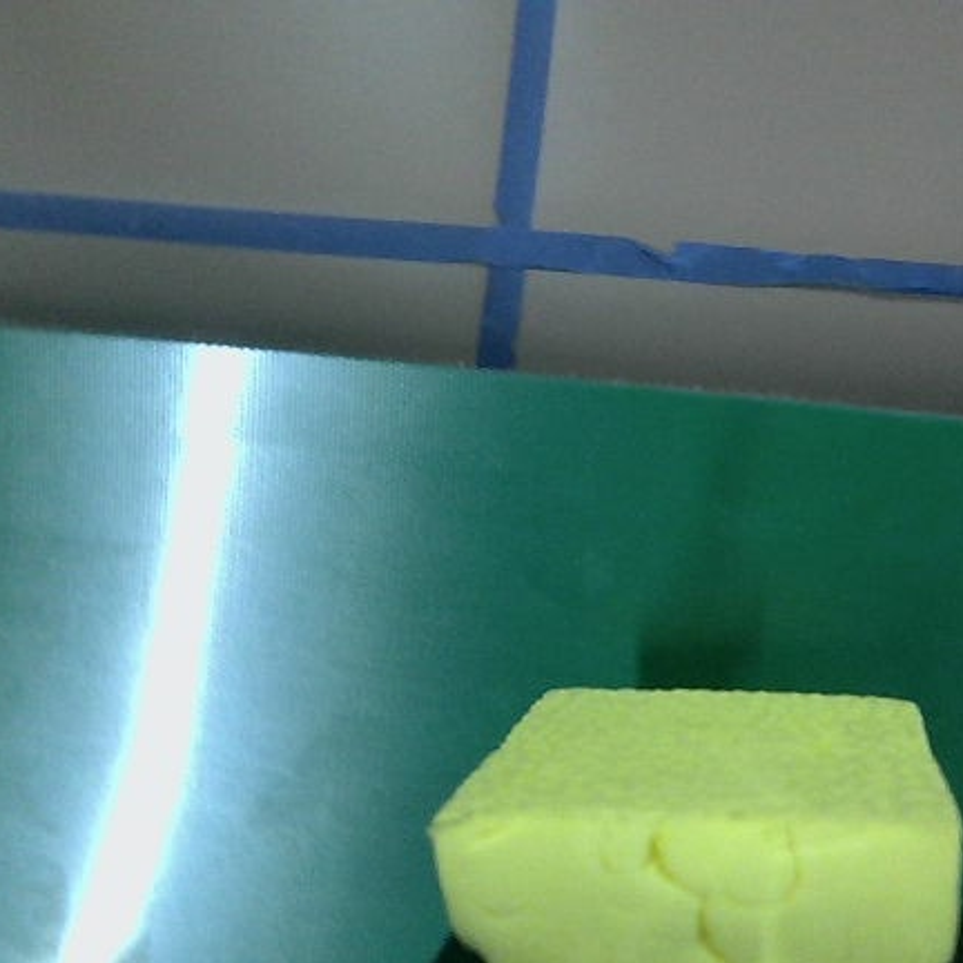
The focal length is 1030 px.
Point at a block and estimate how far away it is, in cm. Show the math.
Location: (694, 879)
Edges: (440, 879), (959, 879)
Span in pixels = 959 - 440 = 519 px
Real span ≈ 5.9 cm
Depth = focal length * real span / span in pixels = 1030 * 5.9 / 519 = 11.7 cm
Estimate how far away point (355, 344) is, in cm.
26.5
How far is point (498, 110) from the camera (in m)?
0.259
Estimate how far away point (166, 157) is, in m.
0.266
